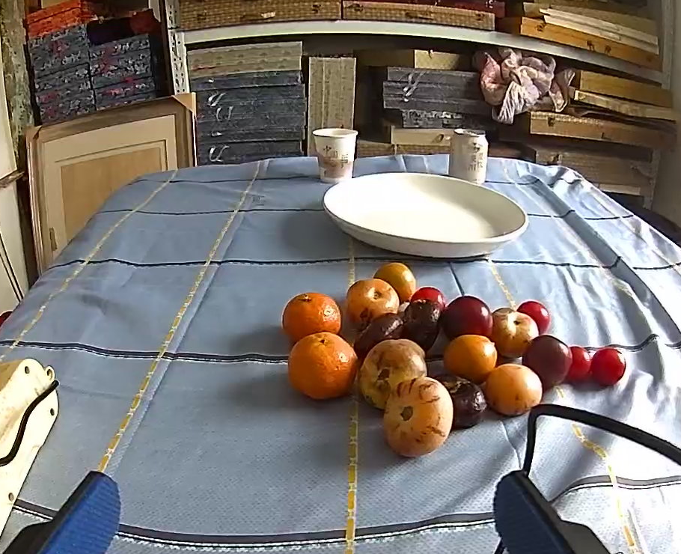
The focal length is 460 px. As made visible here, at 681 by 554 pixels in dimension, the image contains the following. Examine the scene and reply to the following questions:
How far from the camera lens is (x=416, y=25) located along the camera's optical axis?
1.403 m

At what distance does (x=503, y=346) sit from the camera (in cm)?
34.4

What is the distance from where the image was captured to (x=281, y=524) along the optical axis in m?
0.214

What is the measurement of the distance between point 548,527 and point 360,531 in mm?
155

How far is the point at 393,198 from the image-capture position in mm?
658

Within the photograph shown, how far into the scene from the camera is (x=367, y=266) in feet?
1.594

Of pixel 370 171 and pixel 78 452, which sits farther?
pixel 370 171

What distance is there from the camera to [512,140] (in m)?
1.589

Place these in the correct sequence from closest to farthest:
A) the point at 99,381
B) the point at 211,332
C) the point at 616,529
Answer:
the point at 616,529
the point at 99,381
the point at 211,332

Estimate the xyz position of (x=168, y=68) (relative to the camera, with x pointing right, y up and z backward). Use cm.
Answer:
(-58.0, 75.7, -143.1)

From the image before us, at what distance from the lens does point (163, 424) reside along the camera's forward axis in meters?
0.283

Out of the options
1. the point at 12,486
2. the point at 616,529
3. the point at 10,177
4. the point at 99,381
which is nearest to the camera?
the point at 616,529

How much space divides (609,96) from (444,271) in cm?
149.5

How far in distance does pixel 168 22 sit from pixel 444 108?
996mm

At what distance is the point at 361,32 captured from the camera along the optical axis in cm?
141.0

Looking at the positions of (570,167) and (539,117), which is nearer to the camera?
(539,117)

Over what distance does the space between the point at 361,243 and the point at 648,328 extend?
0.329 m

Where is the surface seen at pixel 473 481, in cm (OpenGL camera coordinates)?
(7.8, -11.3, -23.6)

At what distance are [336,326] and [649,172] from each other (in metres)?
1.881

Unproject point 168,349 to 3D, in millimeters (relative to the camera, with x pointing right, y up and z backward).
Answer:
(-143, -58, -361)

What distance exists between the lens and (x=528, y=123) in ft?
4.773

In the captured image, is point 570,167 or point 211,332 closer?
point 211,332

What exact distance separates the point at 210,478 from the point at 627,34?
1.968m
